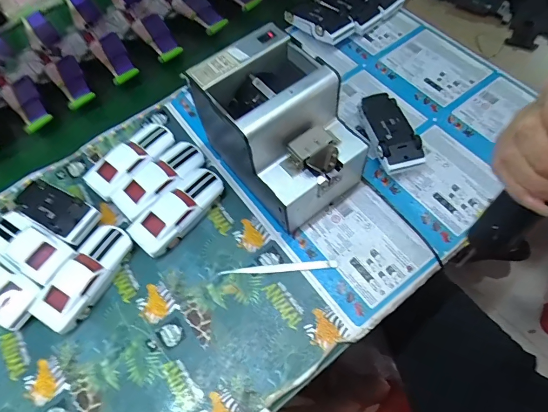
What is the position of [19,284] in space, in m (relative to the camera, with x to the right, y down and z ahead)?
(-0.300, 0.092, 0.423)

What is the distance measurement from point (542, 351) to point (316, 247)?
1003 millimetres

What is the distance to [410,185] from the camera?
0.471 meters

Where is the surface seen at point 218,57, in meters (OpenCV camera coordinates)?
(-0.062, -0.167, 0.402)

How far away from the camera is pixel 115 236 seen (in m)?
0.455

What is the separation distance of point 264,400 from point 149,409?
123 millimetres

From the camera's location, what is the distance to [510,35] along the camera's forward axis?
55.6 centimetres

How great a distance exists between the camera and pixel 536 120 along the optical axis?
22.8 centimetres

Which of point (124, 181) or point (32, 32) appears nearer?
point (124, 181)

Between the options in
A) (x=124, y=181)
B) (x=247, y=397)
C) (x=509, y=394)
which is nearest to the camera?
(x=247, y=397)

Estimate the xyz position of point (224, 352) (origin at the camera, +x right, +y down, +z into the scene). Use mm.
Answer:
(-55, 162, 398)

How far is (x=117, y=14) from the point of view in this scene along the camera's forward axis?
663 mm

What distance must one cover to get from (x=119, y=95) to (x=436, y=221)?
56.1cm

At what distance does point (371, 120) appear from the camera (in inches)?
19.50

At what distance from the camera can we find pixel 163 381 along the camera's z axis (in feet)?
1.279

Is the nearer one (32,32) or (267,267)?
(267,267)

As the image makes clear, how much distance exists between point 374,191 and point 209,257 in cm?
23.0

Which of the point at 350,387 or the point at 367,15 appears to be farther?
the point at 350,387

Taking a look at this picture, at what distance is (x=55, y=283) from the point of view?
0.414m

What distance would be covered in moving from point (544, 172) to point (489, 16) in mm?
484

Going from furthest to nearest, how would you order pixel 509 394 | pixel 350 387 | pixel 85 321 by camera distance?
1. pixel 350 387
2. pixel 509 394
3. pixel 85 321

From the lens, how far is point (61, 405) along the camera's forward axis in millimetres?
387

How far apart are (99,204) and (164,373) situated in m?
0.245
